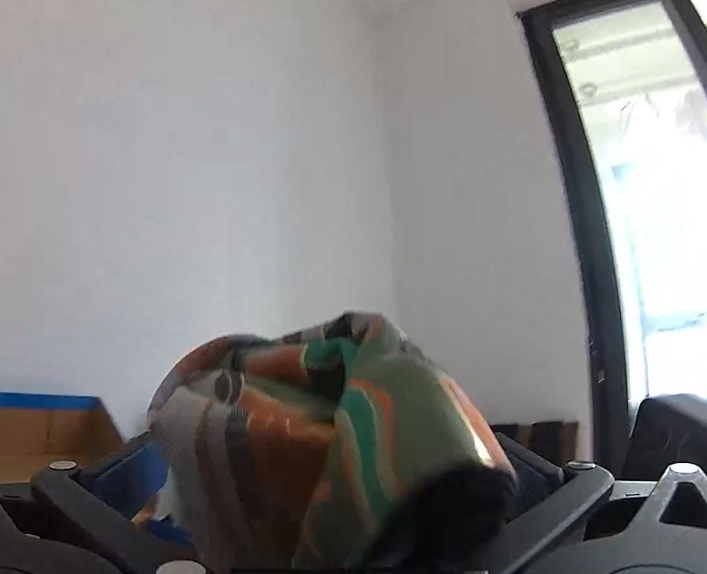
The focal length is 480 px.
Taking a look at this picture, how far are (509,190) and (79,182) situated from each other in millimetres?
1258

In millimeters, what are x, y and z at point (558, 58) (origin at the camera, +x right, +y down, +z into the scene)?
(800, -887, 1588)

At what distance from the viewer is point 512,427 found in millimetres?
1336

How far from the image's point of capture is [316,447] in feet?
0.265

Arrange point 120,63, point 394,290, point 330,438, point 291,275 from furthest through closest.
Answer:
point 394,290 → point 291,275 → point 120,63 → point 330,438

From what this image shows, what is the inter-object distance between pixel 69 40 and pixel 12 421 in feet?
2.407

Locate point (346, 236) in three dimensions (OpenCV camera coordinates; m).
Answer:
(-0.021, -0.147, 1.413)

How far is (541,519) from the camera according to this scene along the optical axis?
2.88 inches

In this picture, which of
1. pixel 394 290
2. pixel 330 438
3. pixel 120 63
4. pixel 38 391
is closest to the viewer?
pixel 330 438

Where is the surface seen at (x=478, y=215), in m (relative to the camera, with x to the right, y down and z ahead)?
(0.412, -0.235, 1.534)

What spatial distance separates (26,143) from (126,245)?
0.907ft

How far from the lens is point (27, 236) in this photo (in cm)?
66.4

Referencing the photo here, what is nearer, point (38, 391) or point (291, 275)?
point (38, 391)

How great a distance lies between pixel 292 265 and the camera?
1196 millimetres

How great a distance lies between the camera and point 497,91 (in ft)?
5.211

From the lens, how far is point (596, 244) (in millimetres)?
1436

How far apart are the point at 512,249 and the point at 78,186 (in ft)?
4.014

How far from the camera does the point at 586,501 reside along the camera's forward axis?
3.02 inches

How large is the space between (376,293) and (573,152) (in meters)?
0.855

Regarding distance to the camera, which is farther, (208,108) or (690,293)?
(690,293)

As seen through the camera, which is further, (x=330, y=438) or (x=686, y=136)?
(x=686, y=136)

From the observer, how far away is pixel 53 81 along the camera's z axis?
2.371ft

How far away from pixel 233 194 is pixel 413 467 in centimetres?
106.7
